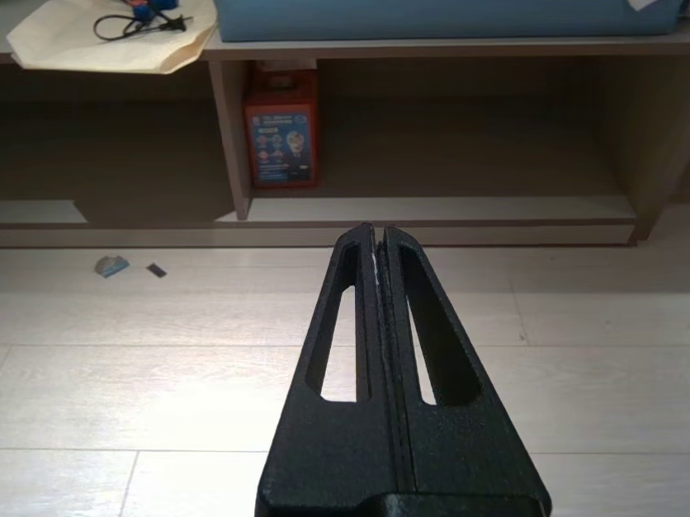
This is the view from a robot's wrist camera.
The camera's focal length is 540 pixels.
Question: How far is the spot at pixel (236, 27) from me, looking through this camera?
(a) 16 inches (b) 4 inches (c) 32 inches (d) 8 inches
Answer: c

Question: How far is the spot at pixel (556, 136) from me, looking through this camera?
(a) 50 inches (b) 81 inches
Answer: a

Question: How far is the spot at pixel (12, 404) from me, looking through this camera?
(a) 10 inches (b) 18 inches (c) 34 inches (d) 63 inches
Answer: c

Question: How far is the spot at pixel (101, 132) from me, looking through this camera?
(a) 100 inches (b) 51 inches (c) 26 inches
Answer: b

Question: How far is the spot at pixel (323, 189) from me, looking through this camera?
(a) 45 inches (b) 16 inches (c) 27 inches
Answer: a

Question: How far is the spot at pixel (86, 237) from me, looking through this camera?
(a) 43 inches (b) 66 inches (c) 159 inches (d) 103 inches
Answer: a

